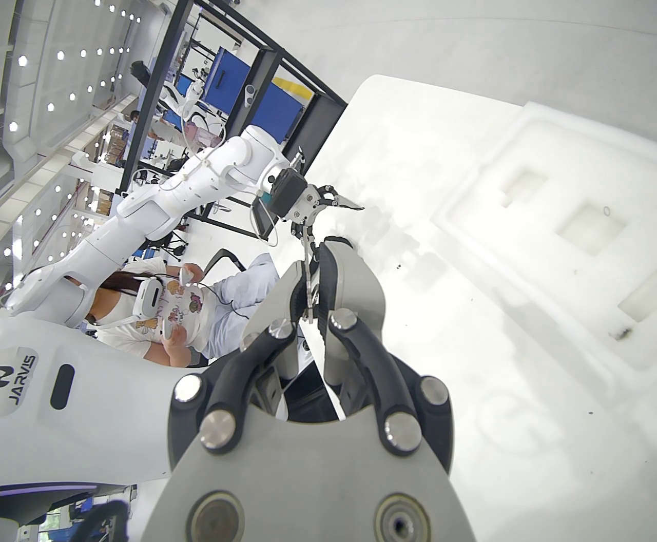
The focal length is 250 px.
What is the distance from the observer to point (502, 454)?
0.280 metres

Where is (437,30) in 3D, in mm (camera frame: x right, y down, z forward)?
(646, -1291, 1256)

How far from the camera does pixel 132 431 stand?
0.392 meters

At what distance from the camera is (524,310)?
0.299 meters

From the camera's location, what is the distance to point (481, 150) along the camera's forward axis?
381mm

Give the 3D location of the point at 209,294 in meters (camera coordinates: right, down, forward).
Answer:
(-0.512, 0.150, 1.120)

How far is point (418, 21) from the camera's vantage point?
4.503ft

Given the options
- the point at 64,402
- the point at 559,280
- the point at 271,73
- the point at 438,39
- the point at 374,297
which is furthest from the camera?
the point at 438,39

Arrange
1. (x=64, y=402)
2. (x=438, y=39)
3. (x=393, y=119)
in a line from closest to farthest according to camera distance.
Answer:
(x=64, y=402) < (x=393, y=119) < (x=438, y=39)

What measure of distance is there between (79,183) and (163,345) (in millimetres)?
5888

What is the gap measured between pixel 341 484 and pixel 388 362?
0.109ft

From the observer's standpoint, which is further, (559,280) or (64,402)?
(64,402)

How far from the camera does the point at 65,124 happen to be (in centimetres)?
408.0

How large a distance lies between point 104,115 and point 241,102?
5739mm

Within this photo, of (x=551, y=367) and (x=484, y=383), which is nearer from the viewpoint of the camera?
(x=551, y=367)

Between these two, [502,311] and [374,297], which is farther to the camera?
[502,311]

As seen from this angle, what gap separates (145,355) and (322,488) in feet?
3.471

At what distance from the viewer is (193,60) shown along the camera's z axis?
10.797 feet

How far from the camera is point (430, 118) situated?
467 mm

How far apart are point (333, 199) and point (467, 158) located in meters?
0.236

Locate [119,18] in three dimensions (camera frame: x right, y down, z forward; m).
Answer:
(-3.630, -4.410, 3.885)

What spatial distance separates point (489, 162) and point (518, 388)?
11.89 inches

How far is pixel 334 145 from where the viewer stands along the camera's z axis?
689 mm
